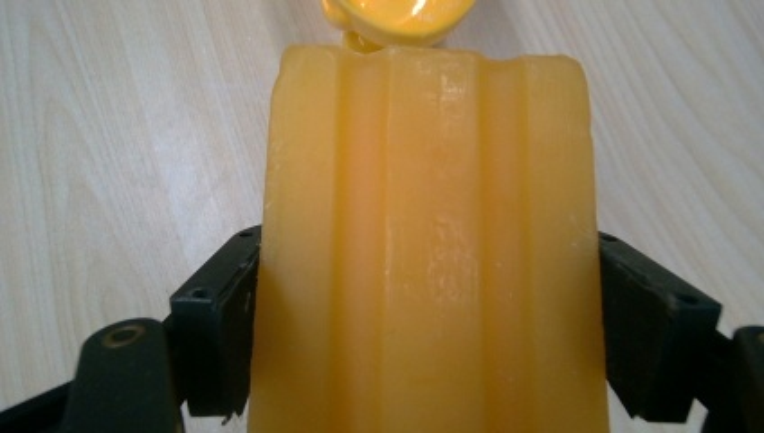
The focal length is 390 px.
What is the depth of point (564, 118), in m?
0.081
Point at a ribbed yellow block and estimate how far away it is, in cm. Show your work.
Location: (427, 323)
Edge pixels: (263, 239), (595, 239)
Span in pixels = 595 - 263 = 332 px
Actual span ~ 6.6 cm
Depth = focal length * actual span / span in pixels = 390 * 6.6 / 332 = 7.8 cm
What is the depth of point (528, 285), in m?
0.075
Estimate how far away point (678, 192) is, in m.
0.185
